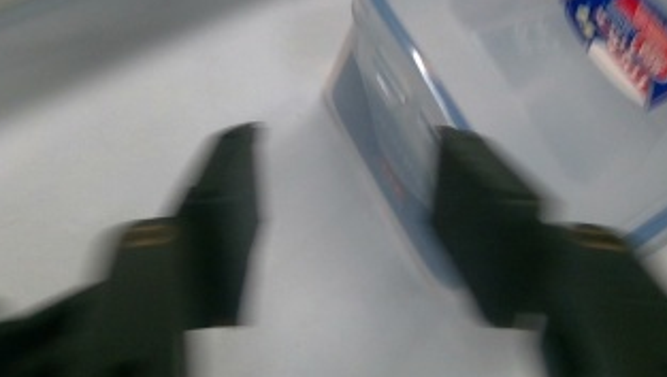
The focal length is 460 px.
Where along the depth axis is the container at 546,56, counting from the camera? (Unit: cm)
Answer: 16.0 centimeters
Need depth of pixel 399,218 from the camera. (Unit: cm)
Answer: 19.5 centimeters
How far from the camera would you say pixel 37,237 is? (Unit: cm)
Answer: 15.5 centimeters
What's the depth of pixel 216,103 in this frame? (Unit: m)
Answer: 0.194 meters
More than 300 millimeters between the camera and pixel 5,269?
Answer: no
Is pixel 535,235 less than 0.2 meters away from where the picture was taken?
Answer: yes
